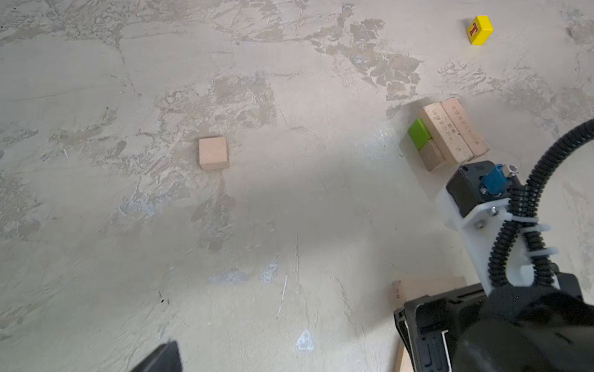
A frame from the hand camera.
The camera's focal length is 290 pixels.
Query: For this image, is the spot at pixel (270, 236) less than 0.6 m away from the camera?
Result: Yes.
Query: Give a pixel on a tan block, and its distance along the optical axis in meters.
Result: (431, 156), 0.349 m
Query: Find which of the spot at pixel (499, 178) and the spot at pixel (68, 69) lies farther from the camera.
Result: The spot at pixel (68, 69).
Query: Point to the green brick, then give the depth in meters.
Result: (419, 131), 0.356 m
